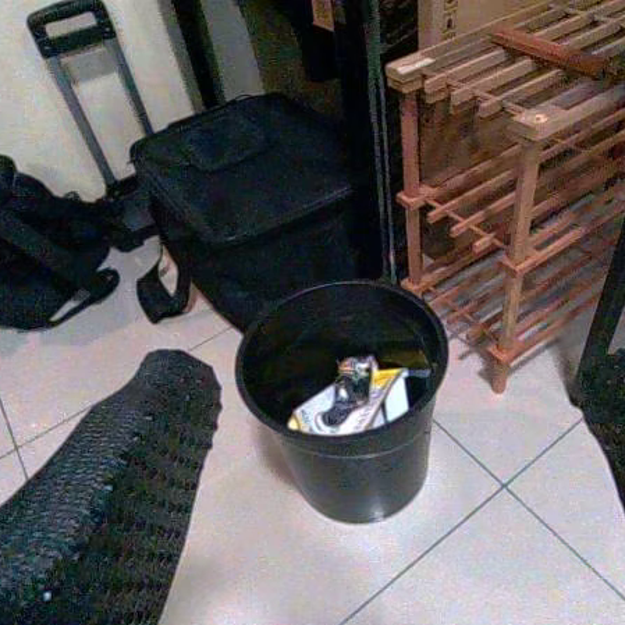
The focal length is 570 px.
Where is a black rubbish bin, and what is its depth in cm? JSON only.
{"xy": [358, 476], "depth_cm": 68.0}
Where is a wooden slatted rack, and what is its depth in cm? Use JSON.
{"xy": [525, 131], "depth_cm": 58.1}
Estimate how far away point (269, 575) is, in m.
0.759
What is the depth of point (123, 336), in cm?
107.9
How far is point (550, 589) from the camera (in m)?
0.716
